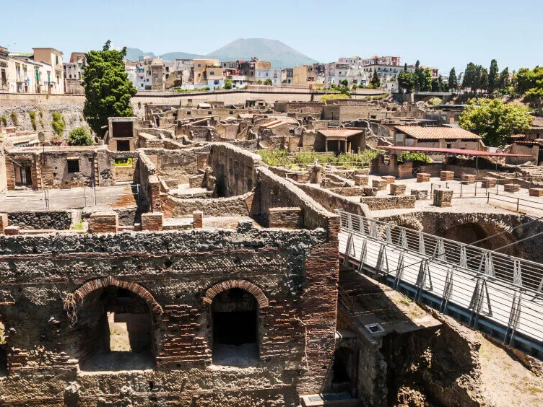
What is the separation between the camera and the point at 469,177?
96.0ft

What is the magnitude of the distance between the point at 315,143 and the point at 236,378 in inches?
1552

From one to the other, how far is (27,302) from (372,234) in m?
10.3

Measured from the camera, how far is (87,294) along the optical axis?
40.7 feet

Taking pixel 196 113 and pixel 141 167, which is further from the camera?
pixel 196 113

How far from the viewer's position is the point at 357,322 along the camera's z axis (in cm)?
1456

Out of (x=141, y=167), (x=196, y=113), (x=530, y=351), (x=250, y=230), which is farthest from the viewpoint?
(x=196, y=113)

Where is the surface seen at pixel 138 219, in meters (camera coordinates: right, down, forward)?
(-5.36, 0.65, 21.04)

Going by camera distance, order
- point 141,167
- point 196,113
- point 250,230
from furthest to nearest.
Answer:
point 196,113 > point 141,167 > point 250,230

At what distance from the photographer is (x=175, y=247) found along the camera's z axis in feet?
40.7

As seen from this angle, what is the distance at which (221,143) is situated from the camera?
28389 mm

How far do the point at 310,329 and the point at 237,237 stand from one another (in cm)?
307

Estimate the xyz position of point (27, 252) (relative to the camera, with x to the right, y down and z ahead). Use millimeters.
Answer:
(-5661, 1128, 12121)

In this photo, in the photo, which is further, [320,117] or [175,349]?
[320,117]

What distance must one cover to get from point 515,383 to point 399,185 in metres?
11.1

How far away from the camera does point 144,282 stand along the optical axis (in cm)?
1249

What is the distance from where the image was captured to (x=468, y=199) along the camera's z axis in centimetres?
2435

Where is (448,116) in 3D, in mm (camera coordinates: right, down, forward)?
(24786, -12168, 73204)

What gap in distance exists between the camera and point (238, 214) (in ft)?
64.0

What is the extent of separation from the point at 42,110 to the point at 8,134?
80.9 feet

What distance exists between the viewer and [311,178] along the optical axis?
28.8 metres

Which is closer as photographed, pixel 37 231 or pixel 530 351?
pixel 530 351

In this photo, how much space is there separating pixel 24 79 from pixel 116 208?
61118 mm
